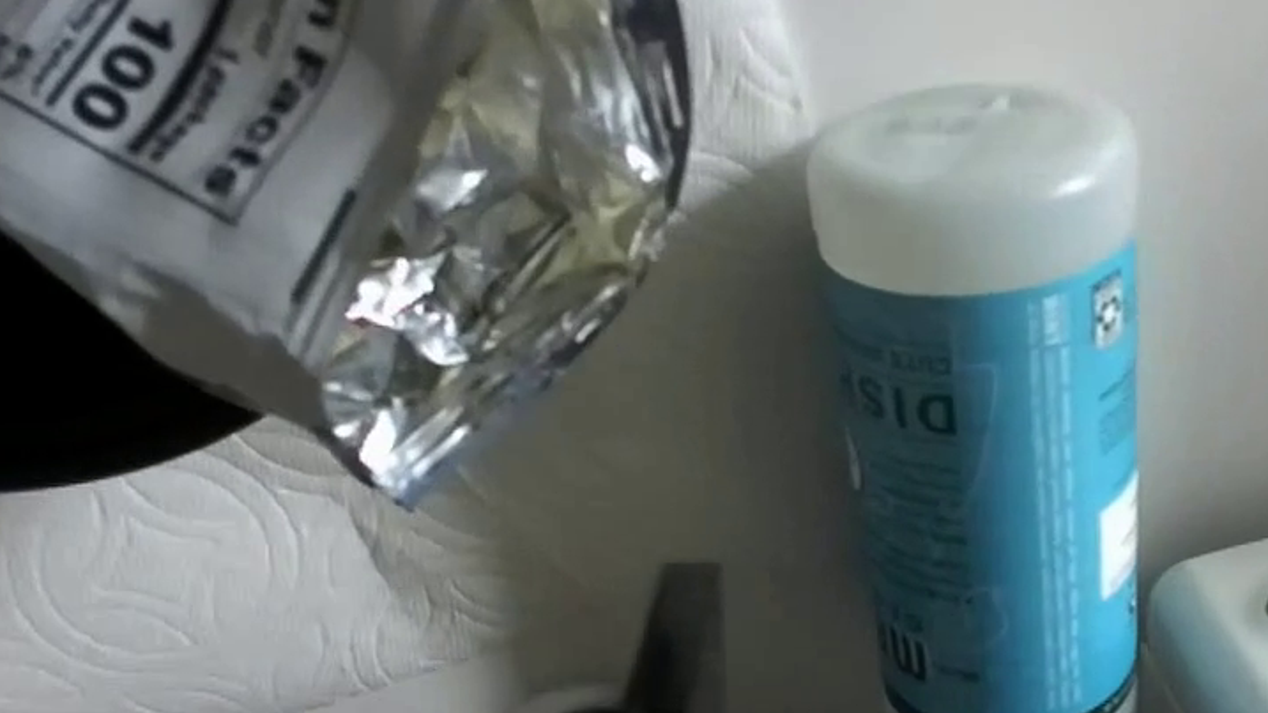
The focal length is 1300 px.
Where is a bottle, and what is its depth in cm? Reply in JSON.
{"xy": [973, 177], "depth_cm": 22.9}
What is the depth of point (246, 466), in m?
0.291
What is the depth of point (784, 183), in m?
0.272
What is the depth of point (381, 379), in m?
0.173
